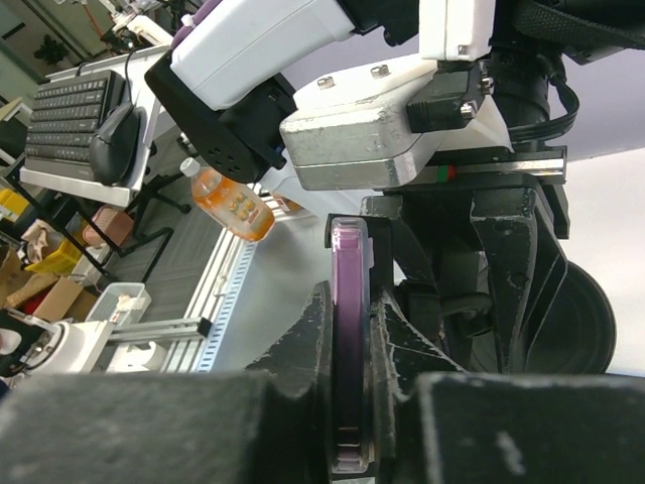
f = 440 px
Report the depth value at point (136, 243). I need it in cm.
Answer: ~289.6 centimeters
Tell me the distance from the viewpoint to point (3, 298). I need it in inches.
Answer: ~111.7 inches
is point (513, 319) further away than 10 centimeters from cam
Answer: yes
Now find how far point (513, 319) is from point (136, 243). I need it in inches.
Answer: ~117.8 inches
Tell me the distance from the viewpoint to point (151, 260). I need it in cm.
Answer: ~268.1 centimeters
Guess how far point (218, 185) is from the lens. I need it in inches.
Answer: ~31.4 inches
